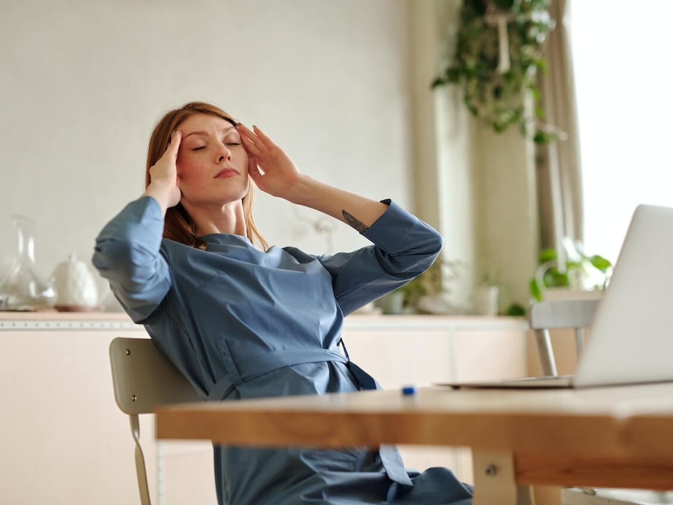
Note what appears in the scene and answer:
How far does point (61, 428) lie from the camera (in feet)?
8.12

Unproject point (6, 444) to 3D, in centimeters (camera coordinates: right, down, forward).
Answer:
(-97, 57, 234)

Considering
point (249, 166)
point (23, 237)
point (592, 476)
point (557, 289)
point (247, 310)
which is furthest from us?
point (557, 289)

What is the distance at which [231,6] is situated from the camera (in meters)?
3.86

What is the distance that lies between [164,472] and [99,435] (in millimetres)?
270

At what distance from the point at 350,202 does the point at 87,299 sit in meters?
1.64

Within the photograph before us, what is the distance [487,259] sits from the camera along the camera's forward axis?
468 centimetres

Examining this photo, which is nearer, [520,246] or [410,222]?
[410,222]

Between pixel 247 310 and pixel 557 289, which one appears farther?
pixel 557 289

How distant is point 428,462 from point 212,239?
2.23 metres

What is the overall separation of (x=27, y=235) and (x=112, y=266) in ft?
6.24

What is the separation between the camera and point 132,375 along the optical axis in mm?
1358

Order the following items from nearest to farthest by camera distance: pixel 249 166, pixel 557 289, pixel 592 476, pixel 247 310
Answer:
pixel 592 476 < pixel 247 310 < pixel 249 166 < pixel 557 289

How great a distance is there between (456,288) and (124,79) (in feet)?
6.95

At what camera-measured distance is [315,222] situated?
3.94m

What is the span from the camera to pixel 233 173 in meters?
1.55

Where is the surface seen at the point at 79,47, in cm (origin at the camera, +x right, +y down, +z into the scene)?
(-106, -85, 330)

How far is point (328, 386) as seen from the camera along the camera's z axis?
1332 millimetres

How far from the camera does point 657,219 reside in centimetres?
92

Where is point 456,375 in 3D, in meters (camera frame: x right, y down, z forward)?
(0.55, 0.57, 3.70)

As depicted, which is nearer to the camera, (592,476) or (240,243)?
(592,476)

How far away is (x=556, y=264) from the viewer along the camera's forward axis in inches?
174

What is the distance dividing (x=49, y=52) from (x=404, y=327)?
1870 millimetres
